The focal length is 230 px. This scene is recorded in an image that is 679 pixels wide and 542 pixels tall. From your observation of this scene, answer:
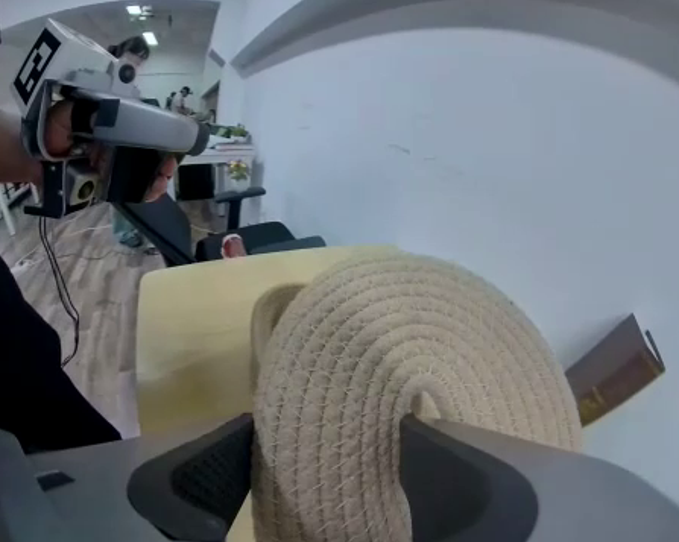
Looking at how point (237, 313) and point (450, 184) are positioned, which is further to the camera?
point (450, 184)

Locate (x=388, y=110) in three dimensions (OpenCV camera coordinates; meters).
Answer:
(0.136, -0.458, 0.587)

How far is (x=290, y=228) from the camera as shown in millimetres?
1205

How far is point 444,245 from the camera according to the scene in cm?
52.1

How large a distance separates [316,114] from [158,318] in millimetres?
939

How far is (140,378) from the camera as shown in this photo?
0.207m

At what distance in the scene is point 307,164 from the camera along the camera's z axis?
3.211 ft

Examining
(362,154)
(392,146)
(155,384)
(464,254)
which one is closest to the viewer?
(155,384)

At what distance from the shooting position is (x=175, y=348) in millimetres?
255

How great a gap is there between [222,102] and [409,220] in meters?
2.474

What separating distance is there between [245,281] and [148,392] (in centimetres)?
23.1

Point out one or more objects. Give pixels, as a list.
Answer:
- woven lid [413,398]

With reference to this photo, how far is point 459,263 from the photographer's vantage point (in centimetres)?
49.4

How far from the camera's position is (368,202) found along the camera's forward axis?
71.7 centimetres

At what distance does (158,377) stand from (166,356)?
0.032m

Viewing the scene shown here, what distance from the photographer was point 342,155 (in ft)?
2.566

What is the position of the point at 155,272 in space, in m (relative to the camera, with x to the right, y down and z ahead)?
(-0.327, -0.005, 0.346)

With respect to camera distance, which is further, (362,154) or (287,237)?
(287,237)
